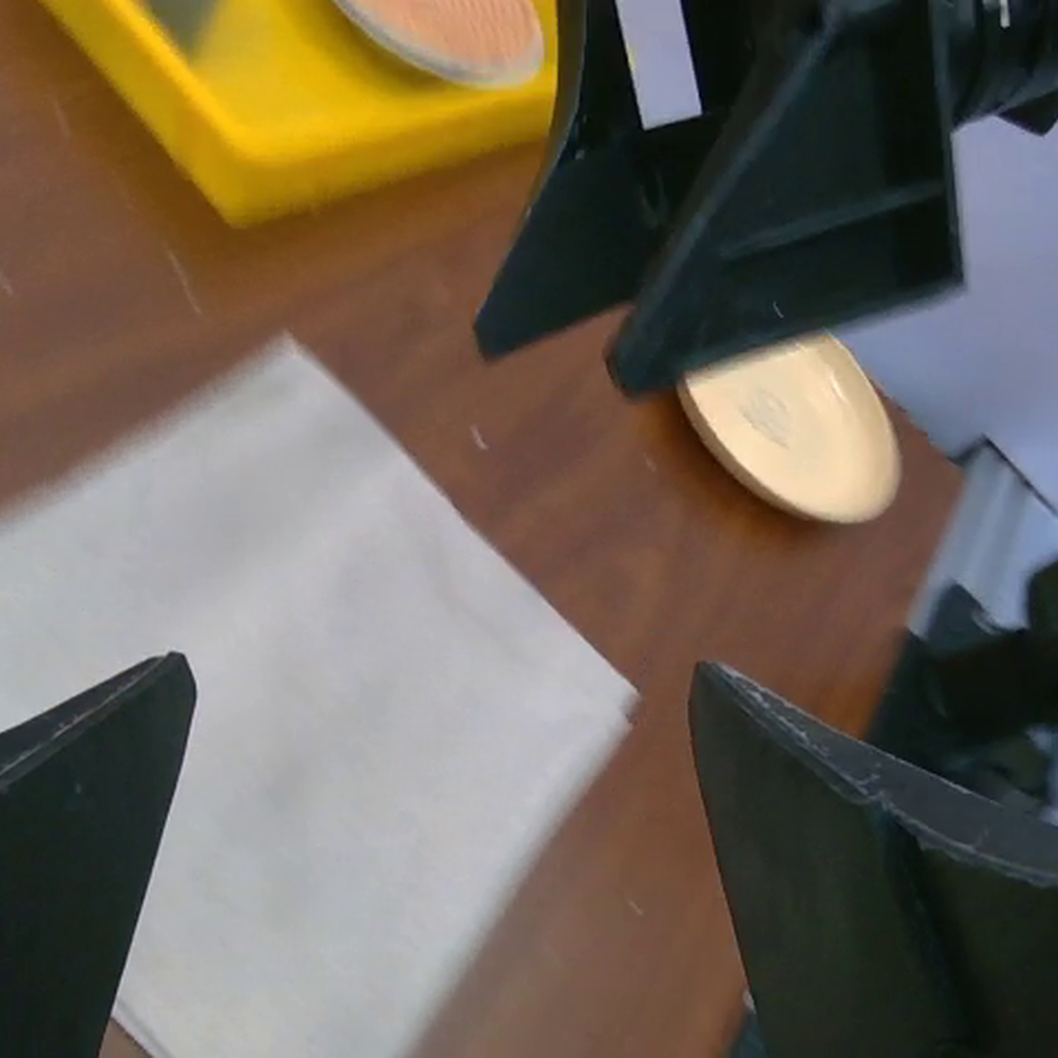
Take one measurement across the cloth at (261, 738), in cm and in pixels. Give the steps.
Actual size ≈ 25.1 cm
Endpoints: (31, 499), (471, 957)
Apparent size = √((471 − 31)² + (957 − 499)²) = 635 px
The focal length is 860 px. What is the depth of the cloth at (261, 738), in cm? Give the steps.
Distance = focal length × actual size ÷ apparent size = 860 × 25.1 ÷ 635 = 34.0 cm
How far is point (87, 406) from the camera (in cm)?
35.8
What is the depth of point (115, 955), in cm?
11.8
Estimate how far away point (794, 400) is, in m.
0.623
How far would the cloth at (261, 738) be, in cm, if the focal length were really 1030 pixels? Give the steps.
Distance = focal length × actual size ÷ apparent size = 1030 × 25.1 ÷ 635 = 40.7 cm
